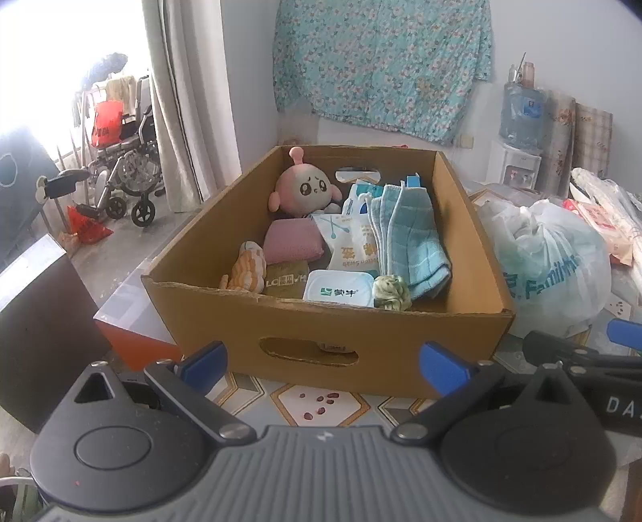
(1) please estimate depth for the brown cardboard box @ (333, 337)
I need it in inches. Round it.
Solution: 8 in
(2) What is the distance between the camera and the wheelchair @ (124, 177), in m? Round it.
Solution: 1.41 m
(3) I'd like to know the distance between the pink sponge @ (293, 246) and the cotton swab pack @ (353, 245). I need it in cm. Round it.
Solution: 8 cm
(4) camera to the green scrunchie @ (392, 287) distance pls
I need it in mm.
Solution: 273 mm
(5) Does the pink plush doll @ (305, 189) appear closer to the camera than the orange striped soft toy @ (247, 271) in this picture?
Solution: No
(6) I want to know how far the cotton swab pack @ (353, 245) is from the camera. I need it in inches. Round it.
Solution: 14 in
